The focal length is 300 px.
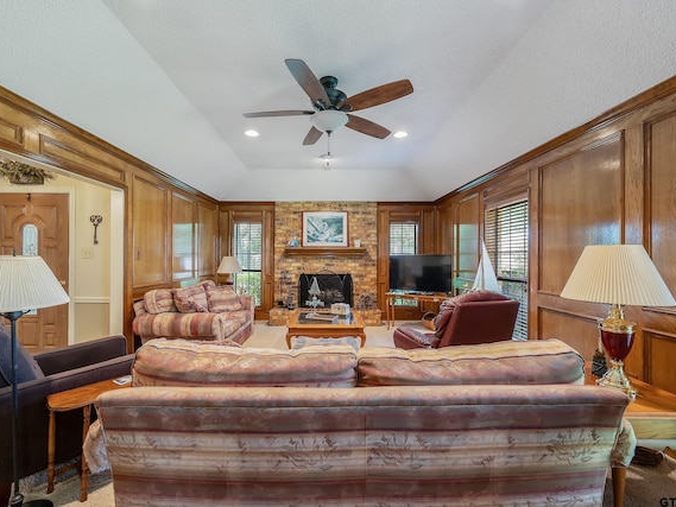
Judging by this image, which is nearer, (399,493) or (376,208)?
(399,493)

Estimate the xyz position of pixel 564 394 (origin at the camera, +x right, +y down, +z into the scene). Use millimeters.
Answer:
(794, 497, 1094)

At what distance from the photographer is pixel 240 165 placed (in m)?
5.27

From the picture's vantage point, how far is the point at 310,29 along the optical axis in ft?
6.82

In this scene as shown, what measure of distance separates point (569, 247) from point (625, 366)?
107 centimetres

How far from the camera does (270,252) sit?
6.36m

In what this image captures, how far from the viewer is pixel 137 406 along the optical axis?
1.02 m

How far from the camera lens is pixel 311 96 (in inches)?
90.7

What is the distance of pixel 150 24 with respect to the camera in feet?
6.63

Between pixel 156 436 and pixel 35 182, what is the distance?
13.1 feet

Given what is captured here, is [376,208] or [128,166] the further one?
[376,208]

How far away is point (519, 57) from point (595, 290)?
1941mm

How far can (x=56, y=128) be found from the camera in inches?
95.3

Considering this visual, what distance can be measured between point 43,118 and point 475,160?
458 cm

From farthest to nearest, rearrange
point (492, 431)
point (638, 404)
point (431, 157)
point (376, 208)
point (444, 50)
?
point (376, 208), point (431, 157), point (444, 50), point (638, 404), point (492, 431)

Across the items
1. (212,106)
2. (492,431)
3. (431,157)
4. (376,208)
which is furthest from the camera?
(376,208)

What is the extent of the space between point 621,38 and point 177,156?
4.36m

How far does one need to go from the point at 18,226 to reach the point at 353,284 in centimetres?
509

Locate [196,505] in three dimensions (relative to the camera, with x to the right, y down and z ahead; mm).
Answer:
(-504, 894, 1060)

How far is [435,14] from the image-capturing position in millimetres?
1981

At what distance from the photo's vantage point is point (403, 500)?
1089 mm

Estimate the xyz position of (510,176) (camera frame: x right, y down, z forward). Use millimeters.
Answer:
(2158, -972, 3898)

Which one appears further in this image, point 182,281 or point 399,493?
point 182,281
